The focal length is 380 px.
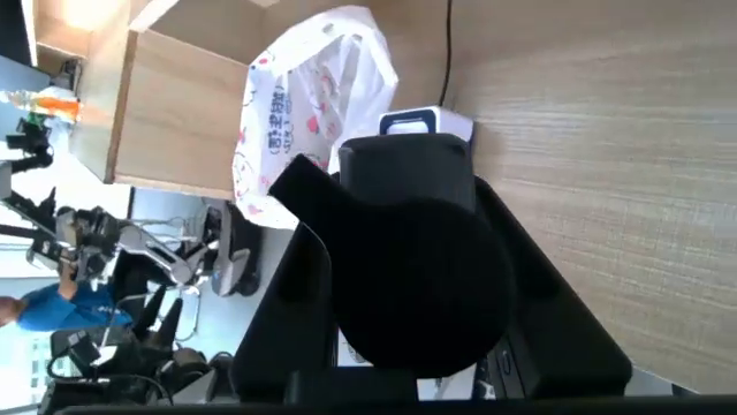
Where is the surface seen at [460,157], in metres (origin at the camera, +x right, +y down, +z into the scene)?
(0.023, -0.012, 0.094)

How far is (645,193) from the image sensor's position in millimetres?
307

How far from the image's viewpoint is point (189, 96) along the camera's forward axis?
33.11 inches

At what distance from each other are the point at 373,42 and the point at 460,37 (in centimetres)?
10.9

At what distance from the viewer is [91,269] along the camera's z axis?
5.885ft

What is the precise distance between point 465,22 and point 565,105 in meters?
0.184

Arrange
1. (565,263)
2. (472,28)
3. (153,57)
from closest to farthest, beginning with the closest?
1. (565,263)
2. (472,28)
3. (153,57)

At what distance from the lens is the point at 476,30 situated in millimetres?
458

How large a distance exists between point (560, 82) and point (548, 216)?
5.26 inches

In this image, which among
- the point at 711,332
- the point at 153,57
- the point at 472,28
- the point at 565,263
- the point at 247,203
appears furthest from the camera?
the point at 153,57

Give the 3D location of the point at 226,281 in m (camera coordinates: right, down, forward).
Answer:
(-0.828, 0.455, 2.197)

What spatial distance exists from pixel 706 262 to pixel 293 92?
544mm

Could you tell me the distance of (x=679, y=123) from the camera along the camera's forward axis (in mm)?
297

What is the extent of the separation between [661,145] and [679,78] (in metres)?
0.055

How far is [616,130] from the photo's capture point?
32.9 centimetres

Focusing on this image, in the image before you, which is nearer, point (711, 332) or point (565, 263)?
point (711, 332)

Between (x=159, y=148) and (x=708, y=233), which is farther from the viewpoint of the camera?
(x=159, y=148)

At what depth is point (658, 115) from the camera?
309 millimetres

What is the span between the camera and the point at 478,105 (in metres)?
0.438

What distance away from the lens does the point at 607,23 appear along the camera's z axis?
0.348 m

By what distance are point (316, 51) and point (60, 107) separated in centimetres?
112.6

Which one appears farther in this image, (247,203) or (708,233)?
(247,203)

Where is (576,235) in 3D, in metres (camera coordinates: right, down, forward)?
(0.190, 0.029, 0.341)
